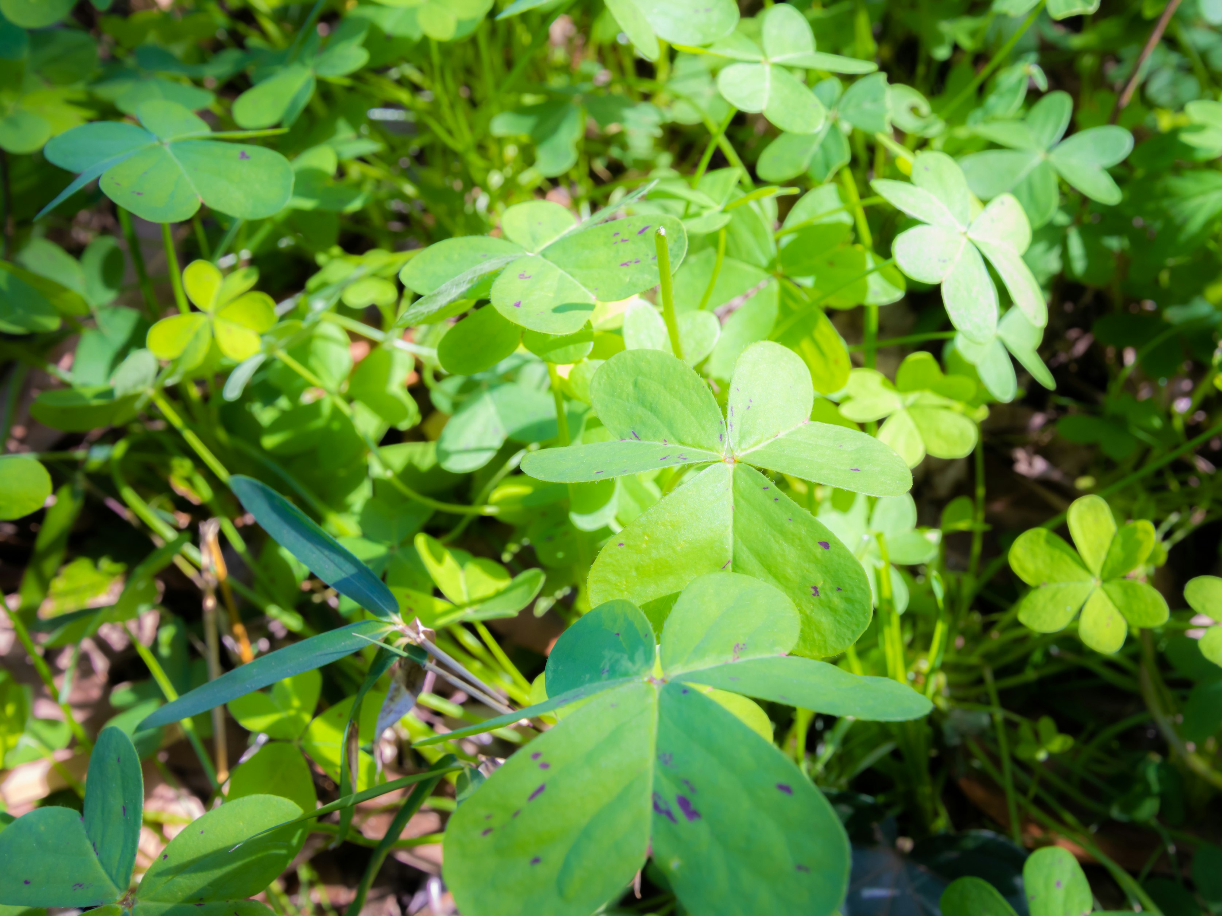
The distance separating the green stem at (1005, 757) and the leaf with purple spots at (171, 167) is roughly 5.9 inches.
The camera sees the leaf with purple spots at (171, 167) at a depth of 4.9 inches.
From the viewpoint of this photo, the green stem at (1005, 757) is 5.6 inches away.
